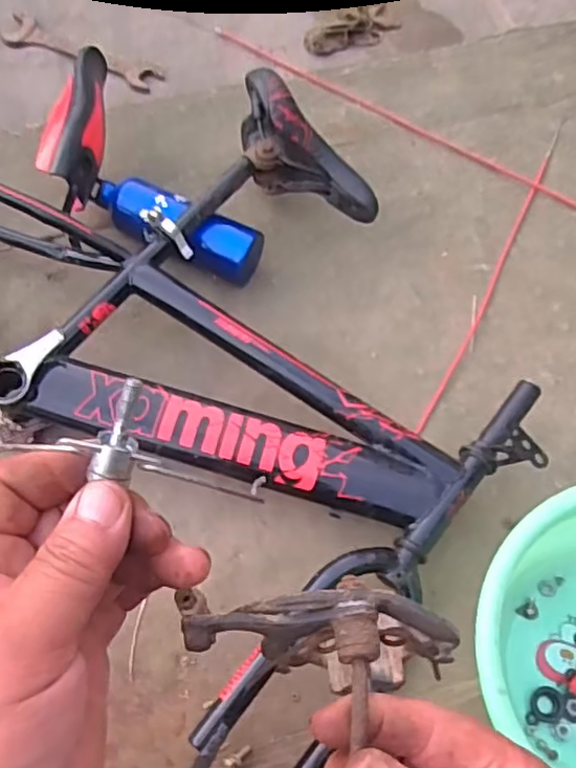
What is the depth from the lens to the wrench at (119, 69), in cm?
98.6
